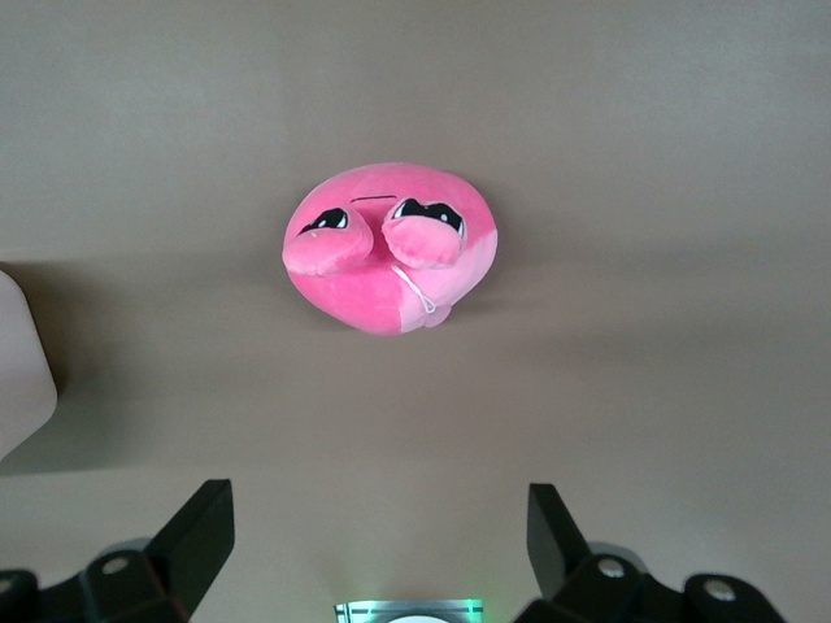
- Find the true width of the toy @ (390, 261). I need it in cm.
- 14.8 cm
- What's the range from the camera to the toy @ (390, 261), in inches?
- 14.1 in
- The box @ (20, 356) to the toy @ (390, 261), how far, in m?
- 0.428 m
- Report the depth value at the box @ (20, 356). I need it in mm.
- 512 mm
